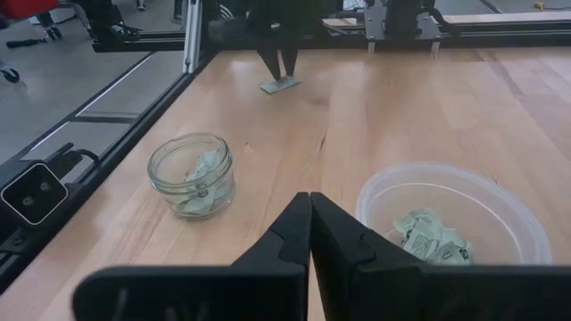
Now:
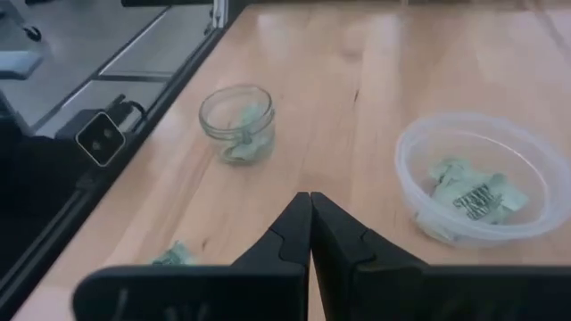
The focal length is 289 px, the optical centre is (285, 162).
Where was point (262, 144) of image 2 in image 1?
[219, 196]
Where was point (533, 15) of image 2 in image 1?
[490, 65]
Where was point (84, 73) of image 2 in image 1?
[60, 115]
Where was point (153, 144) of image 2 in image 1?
[102, 196]
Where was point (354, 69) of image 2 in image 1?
[321, 116]
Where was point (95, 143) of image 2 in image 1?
[27, 198]
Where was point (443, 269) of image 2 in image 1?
on the gripper
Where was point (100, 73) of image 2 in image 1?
[77, 114]
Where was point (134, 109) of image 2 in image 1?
[84, 157]
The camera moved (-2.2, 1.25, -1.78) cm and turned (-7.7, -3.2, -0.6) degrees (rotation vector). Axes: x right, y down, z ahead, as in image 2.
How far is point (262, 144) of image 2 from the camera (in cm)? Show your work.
Match in image 1: (219, 196)
Lens distortion: small
Without the rotation = (219, 196) rotated by (7.7, 3.2, 0.6) degrees = (236, 156)
Disparity in x = 236 - 262 = -26 px
Pixels from centre = 236 - 285 = -49 px
Depth = (focal length * move right - pixels from centre * move ahead) / disparity = (289 * (-2.2) - (-49) * (-1.78)) / (-26) = (-635.8 - 87.22) / (-26) = -723.02 / (-26) = 27.8 cm
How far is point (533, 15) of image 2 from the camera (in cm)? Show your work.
Match in image 1: (490, 65)
Lens distortion: small
Without the rotation = (490, 65) rotated by (7.7, 3.2, 0.6) degrees = (530, 16)
Disparity in x = 530 - 533 = -3 px, too small to triangulate
Estimated depth ≈ 41.6 cm
